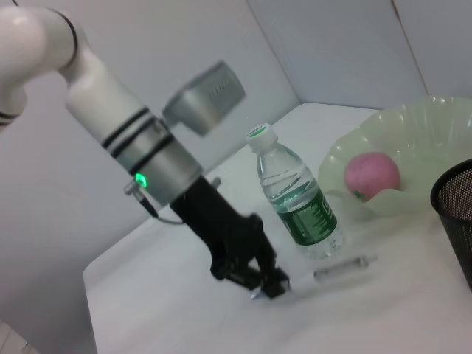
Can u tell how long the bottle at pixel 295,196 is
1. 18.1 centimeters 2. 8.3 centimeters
1
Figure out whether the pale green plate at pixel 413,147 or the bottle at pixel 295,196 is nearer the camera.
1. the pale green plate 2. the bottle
2
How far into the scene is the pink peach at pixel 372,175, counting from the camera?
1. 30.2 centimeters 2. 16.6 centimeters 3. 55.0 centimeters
3
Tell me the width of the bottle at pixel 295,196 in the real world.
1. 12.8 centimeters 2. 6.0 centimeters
2
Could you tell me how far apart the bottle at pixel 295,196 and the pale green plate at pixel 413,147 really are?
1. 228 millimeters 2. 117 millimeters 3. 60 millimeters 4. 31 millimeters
1
